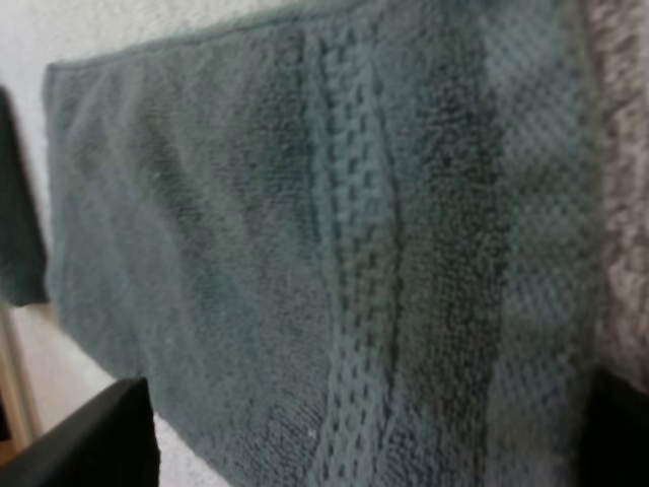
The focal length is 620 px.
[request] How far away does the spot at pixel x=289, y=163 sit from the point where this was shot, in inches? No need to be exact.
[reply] 5 in from the camera.
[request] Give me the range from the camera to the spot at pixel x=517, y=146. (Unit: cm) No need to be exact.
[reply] It's about 10 cm away.
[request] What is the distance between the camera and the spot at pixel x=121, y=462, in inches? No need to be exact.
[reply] The camera is 3 in from the spot at pixel x=121, y=462.
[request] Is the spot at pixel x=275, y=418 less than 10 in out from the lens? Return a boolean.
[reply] True
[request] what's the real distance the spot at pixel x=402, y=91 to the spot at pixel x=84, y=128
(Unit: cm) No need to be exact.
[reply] 16 cm or so.
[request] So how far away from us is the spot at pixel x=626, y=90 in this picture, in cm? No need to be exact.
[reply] Its depth is about 9 cm.
